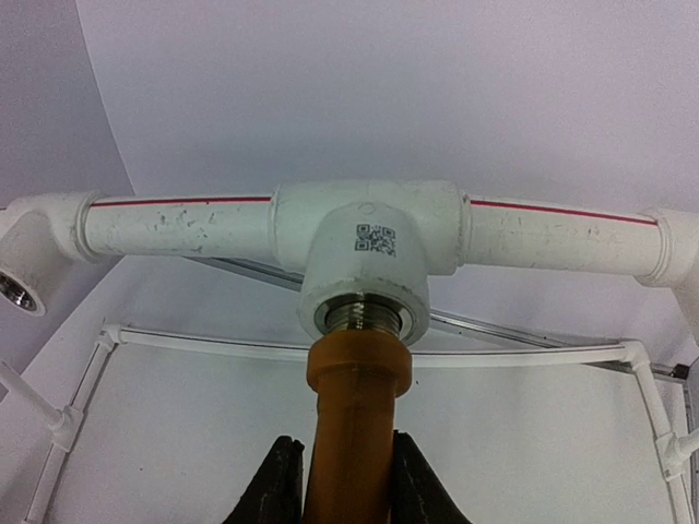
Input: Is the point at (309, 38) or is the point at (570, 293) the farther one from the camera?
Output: The point at (570, 293)
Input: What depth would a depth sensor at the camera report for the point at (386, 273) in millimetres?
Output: 98 mm
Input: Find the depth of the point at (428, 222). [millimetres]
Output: 119 mm
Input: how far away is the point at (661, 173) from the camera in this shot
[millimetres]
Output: 319 mm
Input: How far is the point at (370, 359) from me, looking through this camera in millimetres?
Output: 87 mm
